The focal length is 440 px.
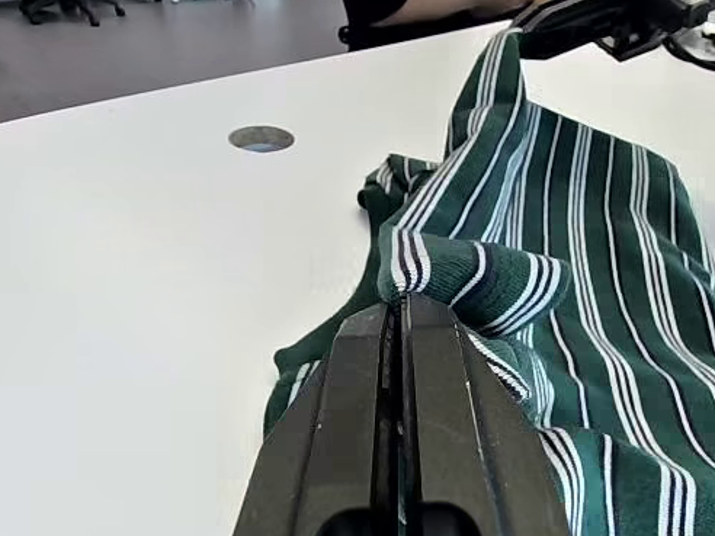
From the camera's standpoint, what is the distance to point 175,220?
1.029 feet

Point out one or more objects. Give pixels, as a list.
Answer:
- cloth (574, 299)

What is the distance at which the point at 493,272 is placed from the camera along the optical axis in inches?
4.39

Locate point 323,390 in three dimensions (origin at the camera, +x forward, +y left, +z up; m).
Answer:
(0.068, 0.005, -0.019)

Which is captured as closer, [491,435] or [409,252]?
[491,435]

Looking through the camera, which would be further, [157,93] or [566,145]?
[157,93]

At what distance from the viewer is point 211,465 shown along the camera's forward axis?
17.8cm

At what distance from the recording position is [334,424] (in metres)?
0.06

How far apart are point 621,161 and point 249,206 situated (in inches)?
10.80

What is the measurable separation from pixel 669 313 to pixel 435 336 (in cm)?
23.3

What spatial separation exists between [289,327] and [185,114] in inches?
12.13

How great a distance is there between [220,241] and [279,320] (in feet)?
0.28

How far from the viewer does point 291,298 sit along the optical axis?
0.26m

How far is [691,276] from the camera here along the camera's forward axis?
256mm

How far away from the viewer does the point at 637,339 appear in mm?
226

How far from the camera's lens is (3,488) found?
164 mm

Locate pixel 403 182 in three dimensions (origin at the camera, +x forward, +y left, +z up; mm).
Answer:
(323, -34, 62)

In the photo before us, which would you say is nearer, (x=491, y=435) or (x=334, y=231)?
(x=491, y=435)
